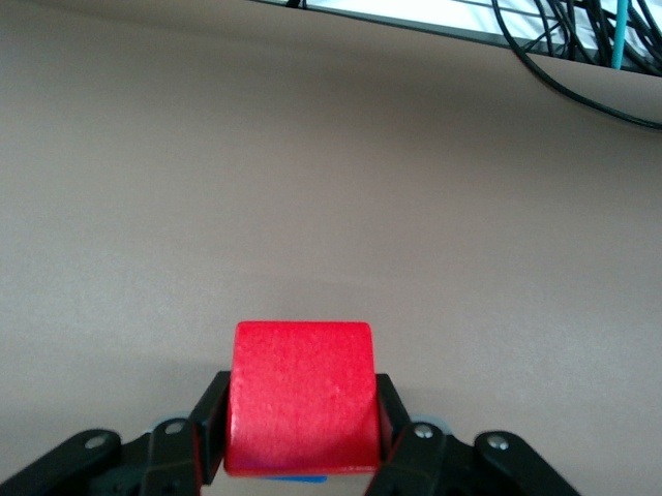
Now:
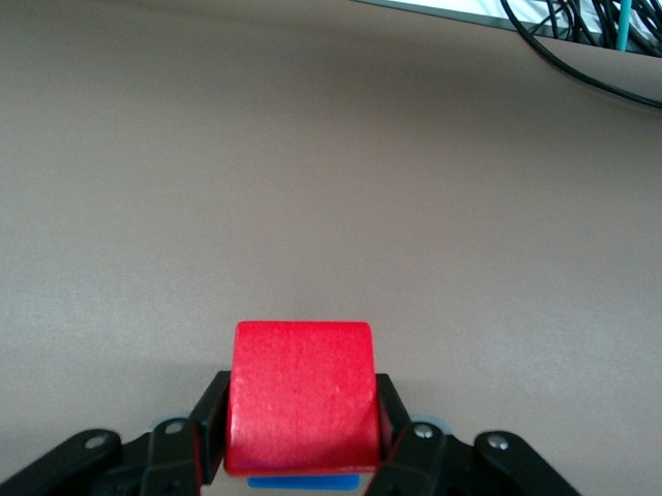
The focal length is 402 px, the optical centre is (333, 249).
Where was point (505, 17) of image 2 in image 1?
[499, 33]
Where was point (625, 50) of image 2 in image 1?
[620, 67]
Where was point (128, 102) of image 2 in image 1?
[137, 117]
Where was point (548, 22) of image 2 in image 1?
[544, 38]
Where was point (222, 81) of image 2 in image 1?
[225, 97]
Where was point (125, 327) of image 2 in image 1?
[128, 327]
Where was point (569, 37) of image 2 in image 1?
[564, 54]
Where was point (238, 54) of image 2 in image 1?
[240, 71]
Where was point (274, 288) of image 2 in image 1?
[265, 295]
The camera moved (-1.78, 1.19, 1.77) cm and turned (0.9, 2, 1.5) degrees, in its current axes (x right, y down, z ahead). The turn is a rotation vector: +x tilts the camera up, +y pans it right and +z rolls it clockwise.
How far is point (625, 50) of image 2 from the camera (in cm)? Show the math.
In image 1: (620, 67)
Lens distortion: small
With the camera's turn undone = (620, 67) rotated by (-0.9, -2, -1.5) degrees = (593, 72)
Disparity in x = 593 - 625 = -32 px
Pixels from centre = 593 - 333 = 260 px
Depth = (focal length × move right - pixels from centre × move ahead) / disparity = (402 × (-1.78) - 260 × 1.77) / (-32) = (-715.56 - 460.2) / (-32) = -1175.76 / (-32) = 36.7 cm
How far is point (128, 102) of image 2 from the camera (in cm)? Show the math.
In image 1: (137, 117)
Lens distortion: small
With the camera's turn undone = (137, 117) rotated by (-0.9, -2, -1.5) degrees = (117, 127)
Disparity in y = 127 - 102 = 25 px
Pixels from centre = 127 - 249 = -122 px
Depth = (focal length × move down - pixels from centre × move ahead) / disparity = (402 × 1.19 - (-122) × 1.77) / 25 = (478.38 - (-215.94)) / 25 = 694.32 / 25 = 27.8 cm
